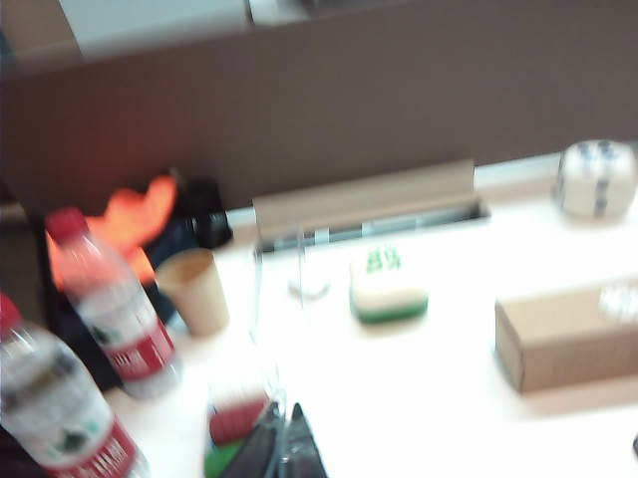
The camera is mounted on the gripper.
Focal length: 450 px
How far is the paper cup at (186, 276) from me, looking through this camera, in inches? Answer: 22.3 inches
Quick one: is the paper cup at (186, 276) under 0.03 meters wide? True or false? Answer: false
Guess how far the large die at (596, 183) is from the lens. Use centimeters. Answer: 59.2 centimeters
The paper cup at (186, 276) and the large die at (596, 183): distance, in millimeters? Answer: 540 millimeters
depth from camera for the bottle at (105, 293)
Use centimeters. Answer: 42.5 centimeters
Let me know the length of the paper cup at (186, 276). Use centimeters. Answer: 10.6 centimeters
